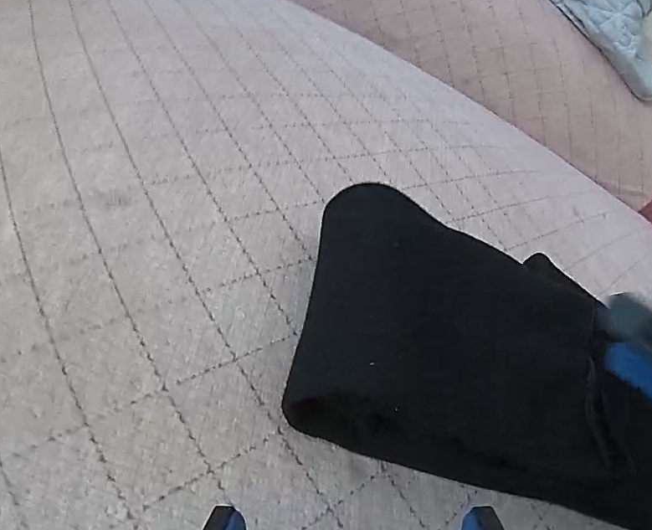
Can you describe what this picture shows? A folded black piece of cloth, possibly clothing, lies on pale quilted fabric, with blue and dark gripper tips at the bottom edge and a blurry blue and grey object at the right.
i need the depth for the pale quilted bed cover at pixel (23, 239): 0.193 metres.
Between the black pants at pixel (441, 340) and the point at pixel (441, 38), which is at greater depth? The point at pixel (441, 38).
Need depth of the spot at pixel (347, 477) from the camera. 0.187 metres.
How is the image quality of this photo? It is evenly lit but a little soft and grainy, with some blur at the right edge.
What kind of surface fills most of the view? Pale quilted fabric with diamond stitching
